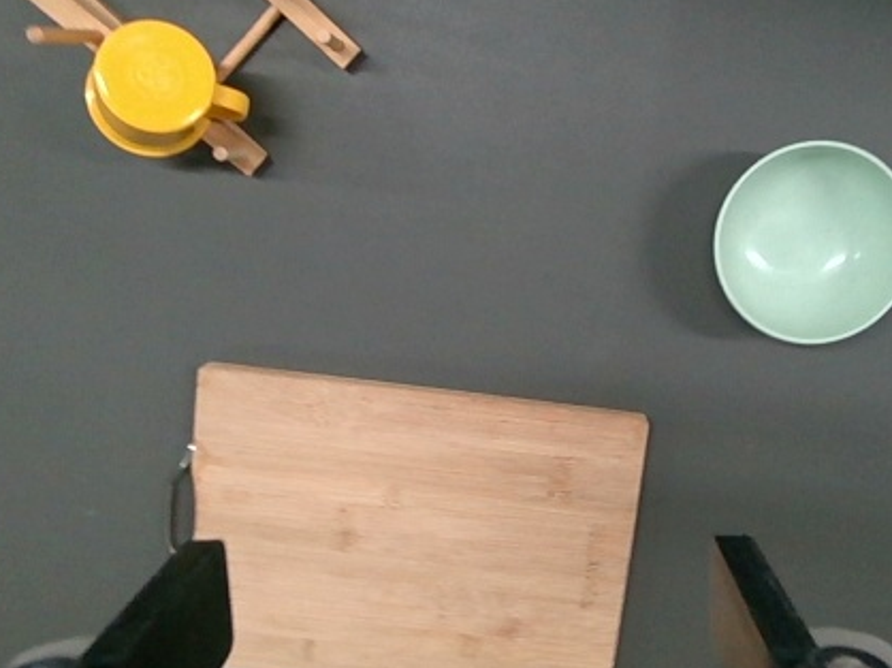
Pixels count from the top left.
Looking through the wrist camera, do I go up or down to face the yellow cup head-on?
Up.
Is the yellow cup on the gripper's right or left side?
Left.
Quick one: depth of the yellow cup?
Approx. 18.9 inches.
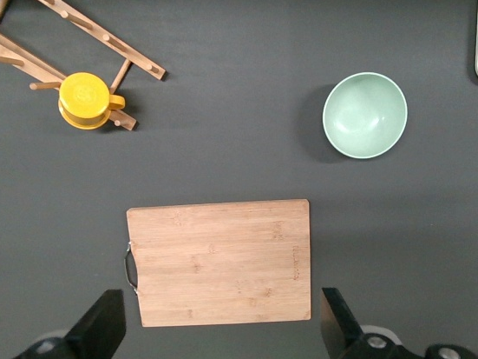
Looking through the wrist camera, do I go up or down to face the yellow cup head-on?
Up.
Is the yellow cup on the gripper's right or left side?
Left.
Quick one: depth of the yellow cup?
Approx. 18.8 inches.
